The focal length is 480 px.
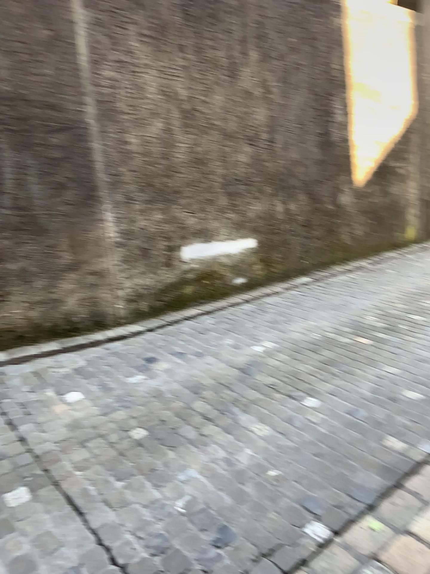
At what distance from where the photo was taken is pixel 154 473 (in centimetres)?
205

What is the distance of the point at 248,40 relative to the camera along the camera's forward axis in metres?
4.25

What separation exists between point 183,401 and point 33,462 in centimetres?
82

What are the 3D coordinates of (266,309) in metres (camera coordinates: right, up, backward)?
(0.45, -0.21, -4.20)

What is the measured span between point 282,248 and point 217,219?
99cm

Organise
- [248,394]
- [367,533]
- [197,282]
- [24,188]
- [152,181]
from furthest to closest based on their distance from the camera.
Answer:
1. [197,282]
2. [152,181]
3. [24,188]
4. [248,394]
5. [367,533]

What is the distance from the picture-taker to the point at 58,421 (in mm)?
2402

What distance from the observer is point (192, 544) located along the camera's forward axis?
1.69 m

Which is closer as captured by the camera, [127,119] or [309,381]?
[309,381]

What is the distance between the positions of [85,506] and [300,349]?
1.88 metres

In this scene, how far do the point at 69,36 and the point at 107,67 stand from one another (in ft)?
1.00

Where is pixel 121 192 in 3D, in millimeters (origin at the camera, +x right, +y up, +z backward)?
(-695, 676, -3492)

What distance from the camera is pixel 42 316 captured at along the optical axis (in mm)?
3279

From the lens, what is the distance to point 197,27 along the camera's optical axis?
381 centimetres

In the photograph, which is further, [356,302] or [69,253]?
[356,302]

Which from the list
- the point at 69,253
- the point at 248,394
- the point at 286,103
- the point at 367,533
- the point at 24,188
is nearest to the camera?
the point at 367,533

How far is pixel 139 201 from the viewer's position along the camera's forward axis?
142 inches

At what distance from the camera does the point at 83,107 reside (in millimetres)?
3221

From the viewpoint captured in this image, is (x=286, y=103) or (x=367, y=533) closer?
(x=367, y=533)

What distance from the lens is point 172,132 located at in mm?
3758

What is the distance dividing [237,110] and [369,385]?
2.68 meters

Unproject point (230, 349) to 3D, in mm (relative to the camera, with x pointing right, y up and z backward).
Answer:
(103, -448, -3318)

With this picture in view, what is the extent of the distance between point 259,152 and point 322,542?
356 cm
